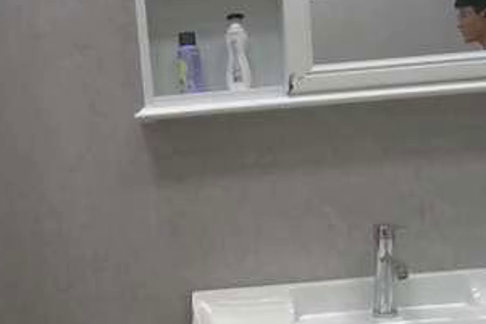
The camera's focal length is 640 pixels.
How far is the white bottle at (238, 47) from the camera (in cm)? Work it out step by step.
Real span ≈ 14.8 cm
Edges: (238, 13), (238, 89)
Span in pixels = 89 - 13 = 76 px
Depth = focal length * real span / span in pixels = 640 * 14.8 / 76 = 124.6 cm
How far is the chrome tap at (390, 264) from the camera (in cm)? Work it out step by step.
Real span ≈ 19.1 cm
Edges: (388, 317), (392, 225)
Span in pixels = sqrt((392 - 388)^2 + (317 - 225)^2) = 92 px
Depth = focal length * real span / span in pixels = 640 * 19.1 / 92 = 132.9 cm
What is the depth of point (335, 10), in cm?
119.9
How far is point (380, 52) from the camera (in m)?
1.22
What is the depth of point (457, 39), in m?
1.21
